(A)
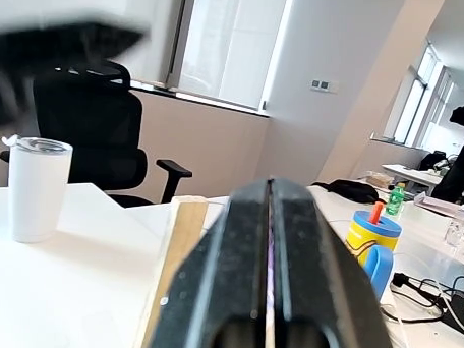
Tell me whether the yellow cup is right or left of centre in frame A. right
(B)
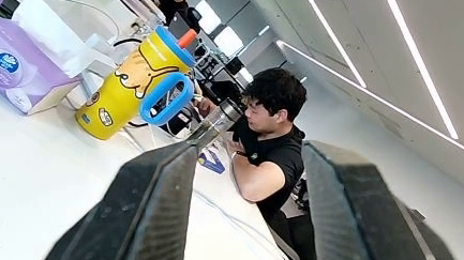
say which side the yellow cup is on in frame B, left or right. left
